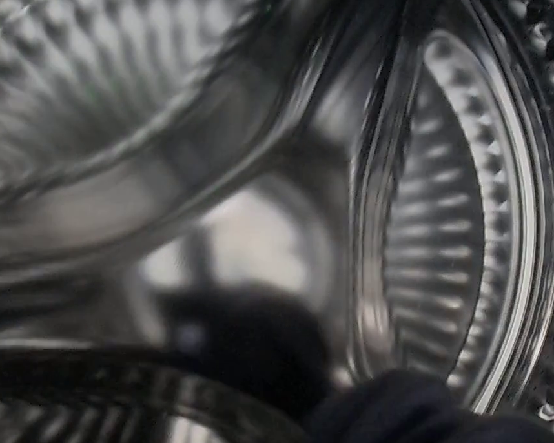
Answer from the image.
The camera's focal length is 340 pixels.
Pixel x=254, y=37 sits 0.152 m from the camera.
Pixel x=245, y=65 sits 0.149 m from the camera.
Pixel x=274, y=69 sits 0.152 m from the camera.
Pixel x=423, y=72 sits 0.198 m from the camera.
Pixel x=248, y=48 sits 0.151 m from the camera.
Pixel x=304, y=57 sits 0.156 m from the camera.
